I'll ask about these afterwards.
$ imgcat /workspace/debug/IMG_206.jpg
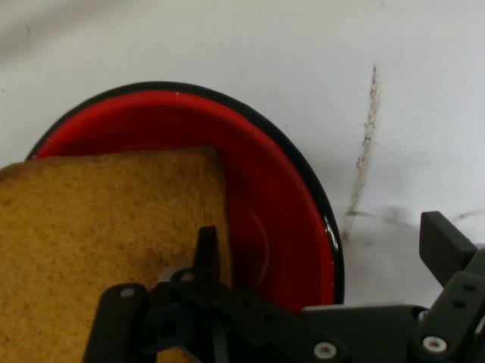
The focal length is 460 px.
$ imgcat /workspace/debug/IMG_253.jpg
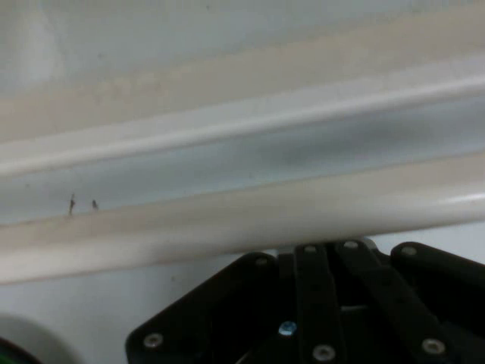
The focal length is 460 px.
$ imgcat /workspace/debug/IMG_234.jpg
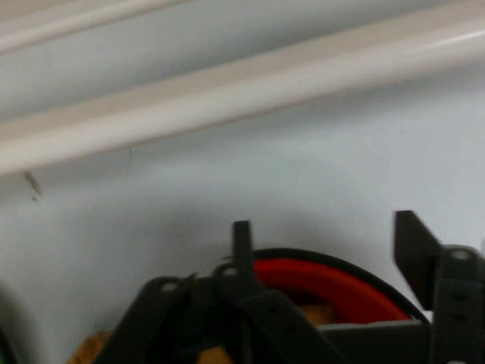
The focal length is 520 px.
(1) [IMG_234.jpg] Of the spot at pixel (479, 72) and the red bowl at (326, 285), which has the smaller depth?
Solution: The red bowl at (326, 285).
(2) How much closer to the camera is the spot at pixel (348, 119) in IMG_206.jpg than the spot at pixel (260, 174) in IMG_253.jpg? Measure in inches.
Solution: 2.6 inches.
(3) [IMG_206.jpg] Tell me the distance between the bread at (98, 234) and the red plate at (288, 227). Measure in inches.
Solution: 3.4 inches.
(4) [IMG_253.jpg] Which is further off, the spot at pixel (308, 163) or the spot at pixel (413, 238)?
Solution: The spot at pixel (308, 163).
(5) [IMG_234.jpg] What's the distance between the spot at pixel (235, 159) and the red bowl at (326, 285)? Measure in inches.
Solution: 4.0 inches.
